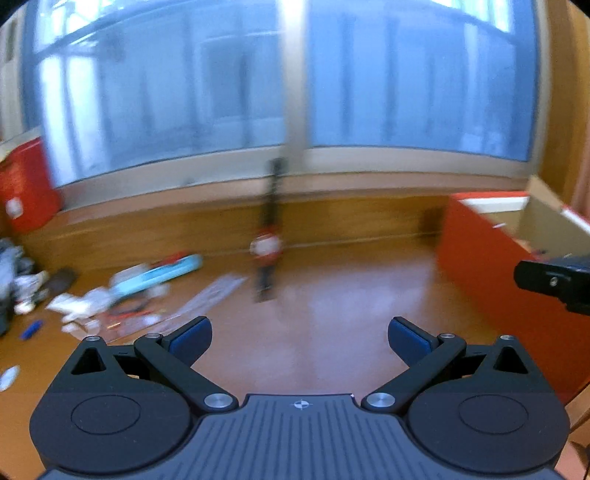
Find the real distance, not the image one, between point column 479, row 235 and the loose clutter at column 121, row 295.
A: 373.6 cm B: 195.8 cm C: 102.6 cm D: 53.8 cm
D: 53.8 cm
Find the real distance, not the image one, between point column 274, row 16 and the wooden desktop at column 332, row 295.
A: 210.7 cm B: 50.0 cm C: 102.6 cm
B: 50.0 cm
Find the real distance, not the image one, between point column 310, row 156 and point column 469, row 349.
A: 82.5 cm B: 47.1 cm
B: 47.1 cm
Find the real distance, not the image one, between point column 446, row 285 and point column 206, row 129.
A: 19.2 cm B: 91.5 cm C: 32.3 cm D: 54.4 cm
D: 54.4 cm
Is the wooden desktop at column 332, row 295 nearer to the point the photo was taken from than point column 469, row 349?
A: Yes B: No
B: No
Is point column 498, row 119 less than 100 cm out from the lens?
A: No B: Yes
B: Yes
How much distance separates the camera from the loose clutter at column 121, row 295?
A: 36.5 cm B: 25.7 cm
A: 36.5 cm
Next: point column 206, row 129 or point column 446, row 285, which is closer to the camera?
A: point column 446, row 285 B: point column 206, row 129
A: point column 446, row 285
